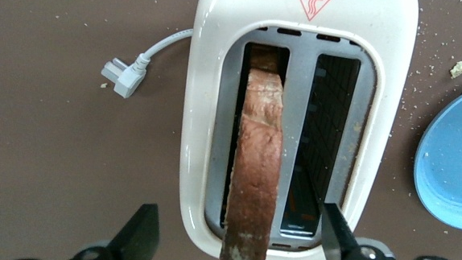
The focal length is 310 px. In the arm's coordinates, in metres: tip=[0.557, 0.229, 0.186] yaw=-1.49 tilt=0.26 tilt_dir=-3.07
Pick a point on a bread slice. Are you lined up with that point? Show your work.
Bread slice: at (255, 172)
Where the gripper would land: (240, 213)
Error right in the picture ~ 0.010 m
Error up in the picture ~ 0.046 m
Picture right, in the arm's axes = (cos(yaw), sin(yaw)) = (cos(-1.49), sin(-1.49)) = (0.081, -0.997)
Picture up, in the arm's axes = (-sin(yaw), cos(yaw)) = (0.997, 0.081)
Move = error right * picture right + error up * picture up = 0.010 * (0.081, -0.997) + 0.046 * (0.997, 0.081) = (0.047, -0.006) m
Target = tip + move = (0.557, 0.229) + (0.047, -0.006) = (0.604, 0.223) m
Length of the move = sqrt(0.047**2 + (-0.006)**2) = 0.047 m
Lined up (within 0.02 m)? 0.047 >= 0.02, so no
